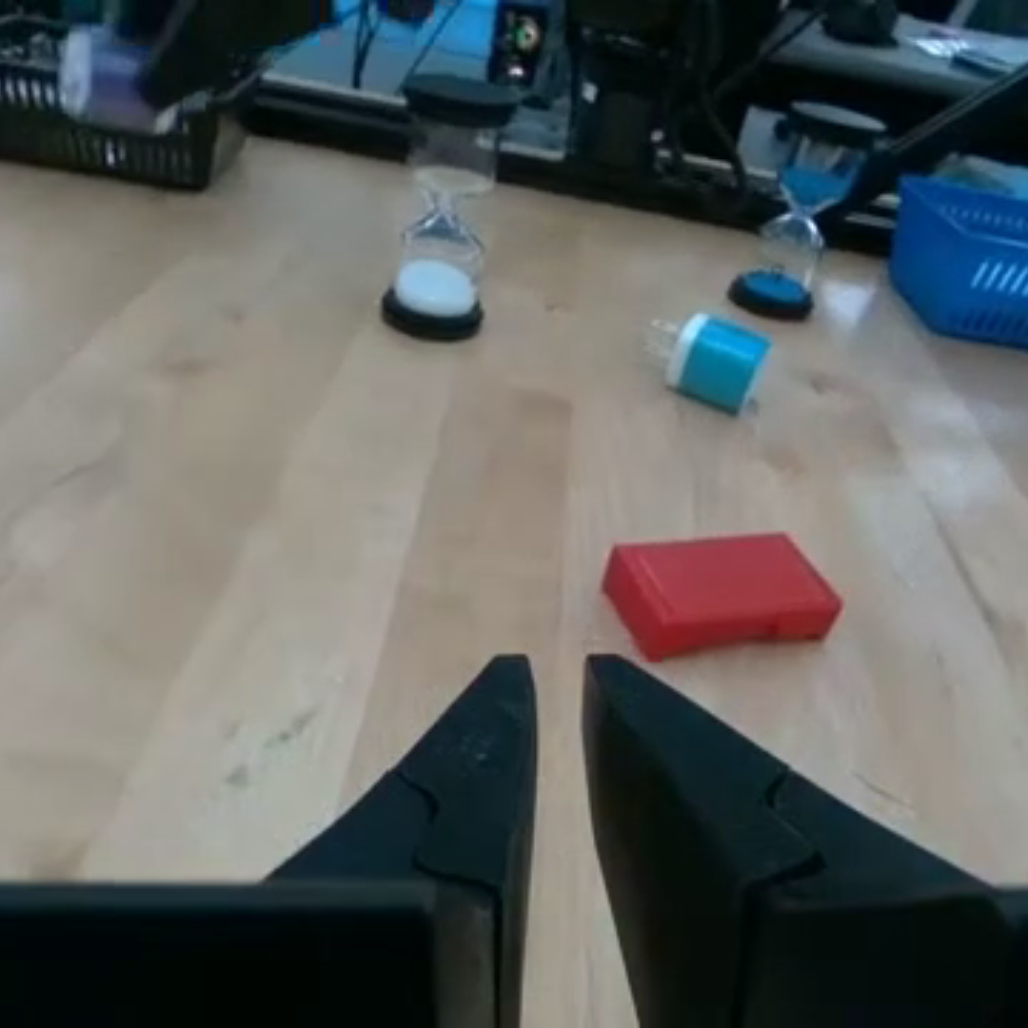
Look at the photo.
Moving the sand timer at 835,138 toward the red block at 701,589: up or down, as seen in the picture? down
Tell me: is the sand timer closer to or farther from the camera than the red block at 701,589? farther
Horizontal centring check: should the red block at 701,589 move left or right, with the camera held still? left
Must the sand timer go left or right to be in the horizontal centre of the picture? left
